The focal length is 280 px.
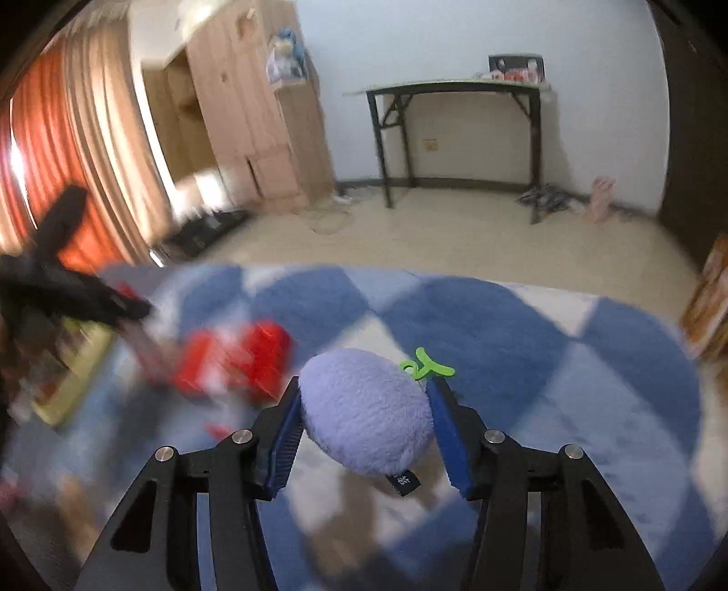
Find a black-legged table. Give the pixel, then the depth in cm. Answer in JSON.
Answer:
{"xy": [470, 87], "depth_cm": 95.2}

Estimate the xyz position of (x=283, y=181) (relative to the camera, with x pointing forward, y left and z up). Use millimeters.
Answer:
(1618, 553, 823)

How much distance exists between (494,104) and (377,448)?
186.7cm

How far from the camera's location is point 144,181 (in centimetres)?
143.9

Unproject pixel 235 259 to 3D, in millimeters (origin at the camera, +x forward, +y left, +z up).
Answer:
(1420, 750, 270)

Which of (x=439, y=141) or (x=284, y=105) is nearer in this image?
(x=284, y=105)

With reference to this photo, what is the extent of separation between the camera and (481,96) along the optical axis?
1220 millimetres

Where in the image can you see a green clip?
(427, 366)

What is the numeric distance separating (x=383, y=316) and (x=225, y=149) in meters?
1.995

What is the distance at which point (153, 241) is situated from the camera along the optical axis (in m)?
1.672

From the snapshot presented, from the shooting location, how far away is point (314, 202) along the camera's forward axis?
177.1 centimetres

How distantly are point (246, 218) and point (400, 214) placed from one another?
3.586 ft

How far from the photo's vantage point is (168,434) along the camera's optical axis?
0.206 meters

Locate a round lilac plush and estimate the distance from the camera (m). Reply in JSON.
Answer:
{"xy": [364, 414], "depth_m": 0.093}

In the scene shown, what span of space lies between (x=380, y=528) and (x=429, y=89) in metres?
1.535

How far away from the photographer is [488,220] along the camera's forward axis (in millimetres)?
1312

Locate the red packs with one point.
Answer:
(236,359)

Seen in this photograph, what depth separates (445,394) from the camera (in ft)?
0.328

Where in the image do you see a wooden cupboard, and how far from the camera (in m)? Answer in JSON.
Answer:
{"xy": [255, 127], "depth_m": 1.388}

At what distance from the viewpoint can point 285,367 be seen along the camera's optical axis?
0.751 ft

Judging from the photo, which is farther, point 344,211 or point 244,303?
point 344,211

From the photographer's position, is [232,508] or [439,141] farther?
[439,141]
